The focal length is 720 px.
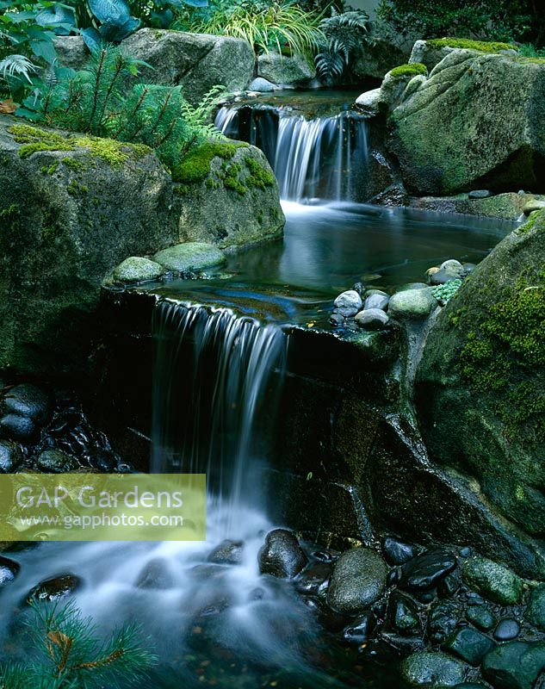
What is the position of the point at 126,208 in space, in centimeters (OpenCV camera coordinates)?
(-109, -101, 540)

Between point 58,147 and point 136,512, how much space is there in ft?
8.64

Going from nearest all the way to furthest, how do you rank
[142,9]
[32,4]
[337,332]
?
[337,332] < [32,4] < [142,9]

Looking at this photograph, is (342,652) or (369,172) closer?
(342,652)

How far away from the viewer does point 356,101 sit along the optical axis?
31.0ft

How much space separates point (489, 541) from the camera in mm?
3715

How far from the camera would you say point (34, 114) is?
5.91 meters

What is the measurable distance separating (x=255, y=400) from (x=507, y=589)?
1.78 m

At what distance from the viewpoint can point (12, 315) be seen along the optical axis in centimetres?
535

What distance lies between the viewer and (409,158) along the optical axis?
8.74m

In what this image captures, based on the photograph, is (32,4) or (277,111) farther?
(277,111)

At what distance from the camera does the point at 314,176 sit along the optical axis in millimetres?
8867

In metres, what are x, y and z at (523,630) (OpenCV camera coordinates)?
(1.16, 1.33, 3.35)

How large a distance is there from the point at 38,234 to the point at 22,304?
1.81 feet

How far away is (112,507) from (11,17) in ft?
13.8

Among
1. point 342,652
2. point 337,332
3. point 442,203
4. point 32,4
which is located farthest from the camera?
point 442,203

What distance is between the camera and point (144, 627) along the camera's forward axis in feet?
12.2

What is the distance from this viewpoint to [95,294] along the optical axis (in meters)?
5.29

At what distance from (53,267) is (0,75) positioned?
7.31ft

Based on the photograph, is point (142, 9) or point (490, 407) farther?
point (142, 9)

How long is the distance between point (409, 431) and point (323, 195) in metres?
5.45

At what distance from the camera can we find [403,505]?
3.98 m

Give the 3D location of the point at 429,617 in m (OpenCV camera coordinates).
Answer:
(0.76, 1.33, 3.52)
